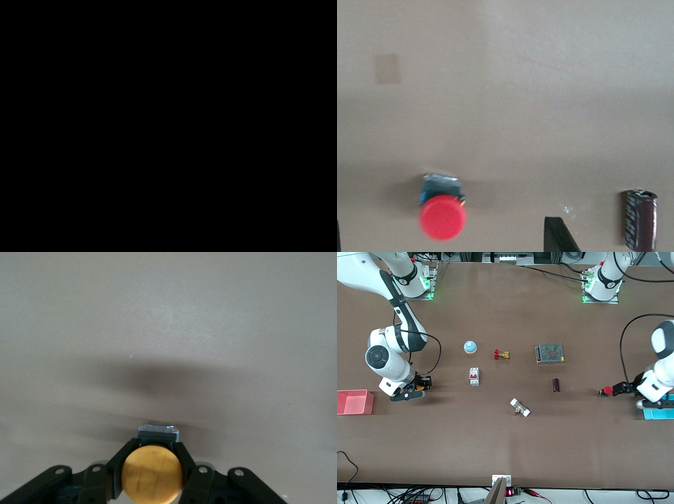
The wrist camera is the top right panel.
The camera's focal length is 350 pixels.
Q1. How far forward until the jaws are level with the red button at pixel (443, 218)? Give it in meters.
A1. Moving straight along its axis, the tool tip reaches the level of the red button at pixel (443, 218) after 0.121 m.

